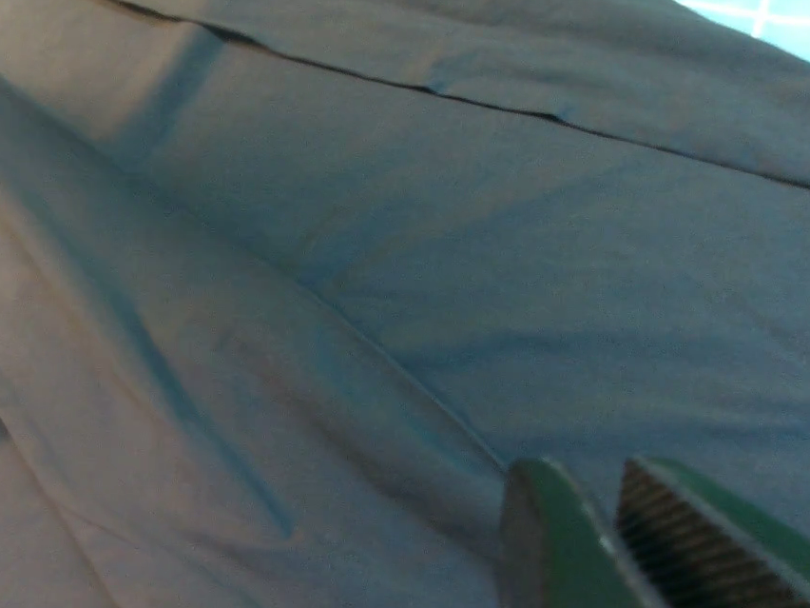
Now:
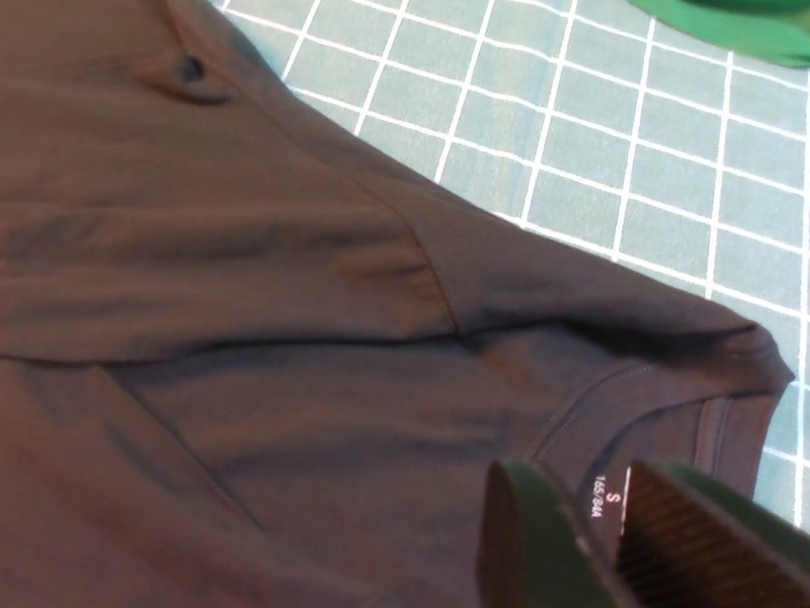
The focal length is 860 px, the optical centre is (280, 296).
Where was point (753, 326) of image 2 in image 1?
out of view
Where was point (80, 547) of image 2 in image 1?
[380, 516]
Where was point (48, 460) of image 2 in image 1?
[347, 437]
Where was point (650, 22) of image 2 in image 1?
out of view
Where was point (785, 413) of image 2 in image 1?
out of view
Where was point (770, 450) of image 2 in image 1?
out of view
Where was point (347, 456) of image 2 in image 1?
[638, 439]
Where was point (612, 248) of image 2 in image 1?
out of view
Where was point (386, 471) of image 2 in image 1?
[682, 455]
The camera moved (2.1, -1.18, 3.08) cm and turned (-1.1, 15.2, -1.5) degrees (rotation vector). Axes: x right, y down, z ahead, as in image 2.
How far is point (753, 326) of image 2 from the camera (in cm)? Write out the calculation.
Match in image 1: out of view, so can't triangulate
Depth: about 40.2 cm
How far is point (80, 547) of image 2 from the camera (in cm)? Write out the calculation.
Match in image 1: (380, 516)
Lens distortion: small
With the camera's turn undone = (380, 516) rotated by (1.1, -15.2, 1.5) degrees = (145, 499)
Shift in x = 145 - 80 = 65 px
Pixels from centre = 145 - 280 = -135 px
Depth = (focal length * move right - pixels from centre * move ahead) / shift = (860 * 2.1 - (-135) * 3.08) / 65 = (1806 - (-415.8)) / 65 = 2221.8 / 65 = 34.2 cm
